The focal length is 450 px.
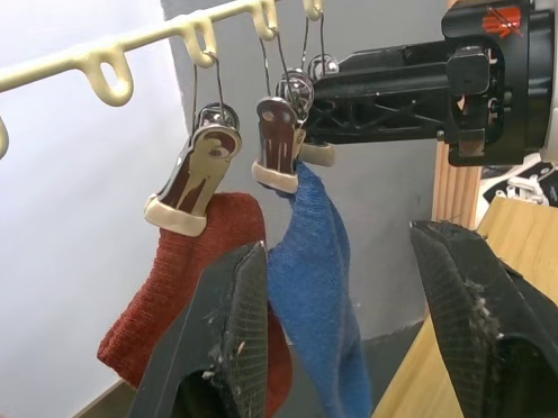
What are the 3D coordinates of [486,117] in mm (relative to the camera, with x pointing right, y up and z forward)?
(72, 32, 151)

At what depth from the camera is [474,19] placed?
5.70 inches

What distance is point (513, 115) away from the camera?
0.148 m

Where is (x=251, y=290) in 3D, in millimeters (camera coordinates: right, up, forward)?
(-5, -16, 87)

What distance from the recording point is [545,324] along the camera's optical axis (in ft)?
0.212

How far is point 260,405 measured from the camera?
0.083m

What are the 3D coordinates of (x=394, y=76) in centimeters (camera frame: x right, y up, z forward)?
(4.1, 4.6, 15.7)

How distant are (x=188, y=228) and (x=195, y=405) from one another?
0.087 metres

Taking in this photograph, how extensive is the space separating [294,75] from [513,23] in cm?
7.2

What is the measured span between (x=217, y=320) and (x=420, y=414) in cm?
25.6

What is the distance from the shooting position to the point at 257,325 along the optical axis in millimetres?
87

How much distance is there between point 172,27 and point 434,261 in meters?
0.086

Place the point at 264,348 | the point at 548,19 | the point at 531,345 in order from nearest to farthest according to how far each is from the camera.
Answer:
the point at 531,345 < the point at 264,348 < the point at 548,19

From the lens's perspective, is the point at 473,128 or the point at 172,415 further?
the point at 473,128

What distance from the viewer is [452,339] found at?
7.9cm

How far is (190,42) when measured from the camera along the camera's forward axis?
4.89 inches

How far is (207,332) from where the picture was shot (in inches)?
2.84

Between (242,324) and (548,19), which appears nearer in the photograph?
(242,324)

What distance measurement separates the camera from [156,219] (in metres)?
0.145

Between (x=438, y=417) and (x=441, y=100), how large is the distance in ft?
0.710

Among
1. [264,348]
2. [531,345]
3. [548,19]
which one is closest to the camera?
[531,345]
